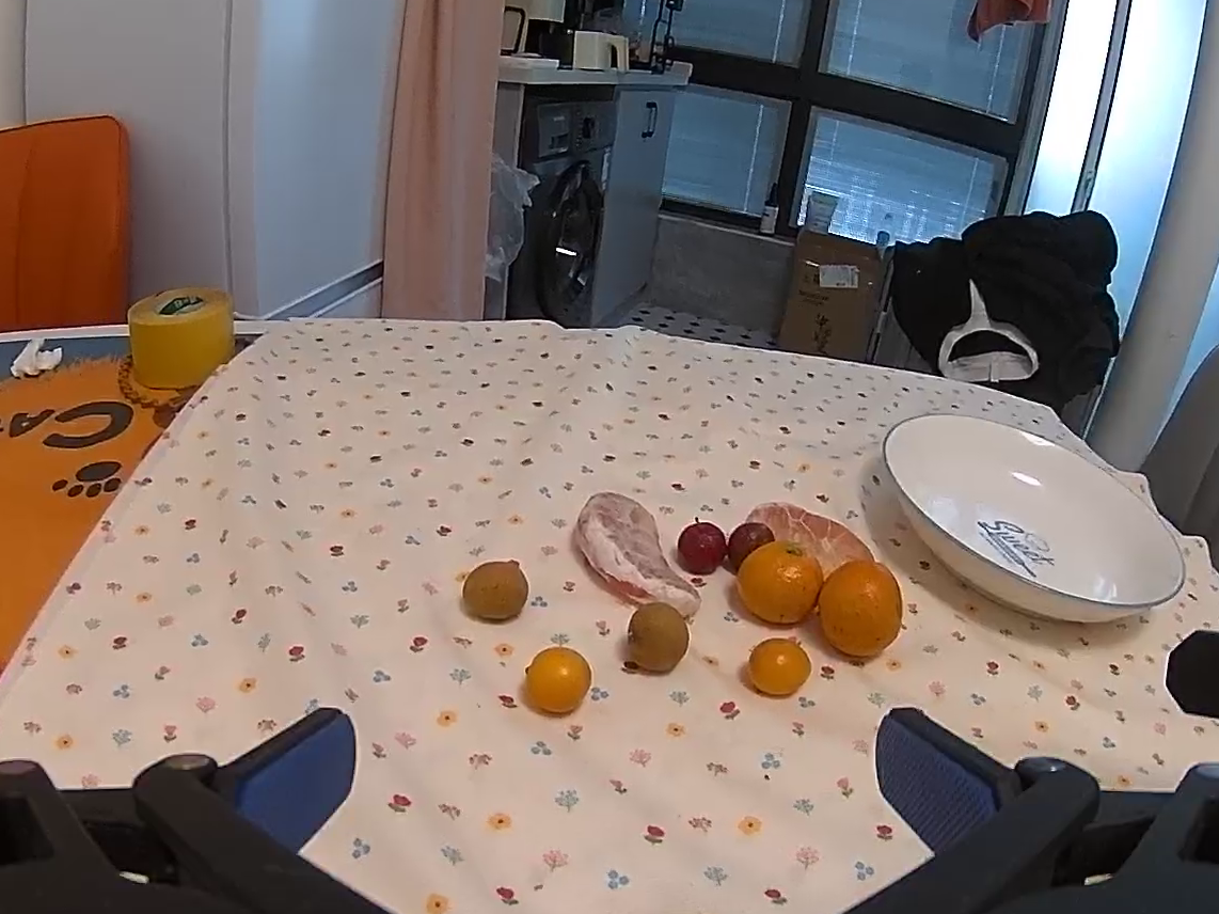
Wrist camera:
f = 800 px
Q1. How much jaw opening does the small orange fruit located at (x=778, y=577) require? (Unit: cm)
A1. Probably around 4 centimeters.

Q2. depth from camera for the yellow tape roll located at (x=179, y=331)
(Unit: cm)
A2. I'd estimate 47 centimeters.

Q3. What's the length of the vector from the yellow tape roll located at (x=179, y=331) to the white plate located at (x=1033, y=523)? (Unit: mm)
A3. Approximately 581 millimeters.

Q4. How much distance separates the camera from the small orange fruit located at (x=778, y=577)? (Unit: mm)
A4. Approximately 350 millimeters.

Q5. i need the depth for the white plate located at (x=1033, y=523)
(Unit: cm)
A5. The camera is 47 centimeters from the white plate located at (x=1033, y=523).

